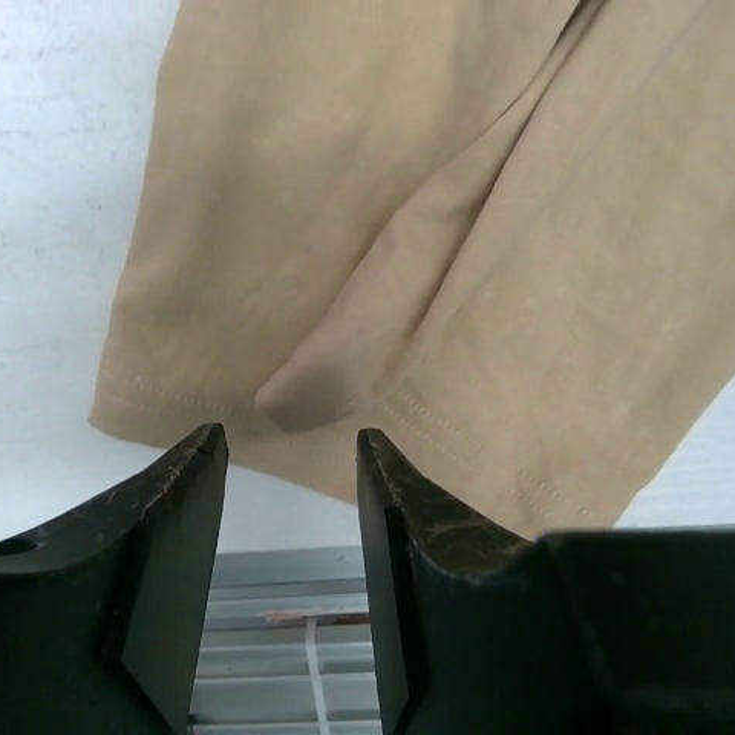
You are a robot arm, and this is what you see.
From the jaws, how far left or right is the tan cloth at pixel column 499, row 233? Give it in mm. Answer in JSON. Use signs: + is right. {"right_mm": 60}
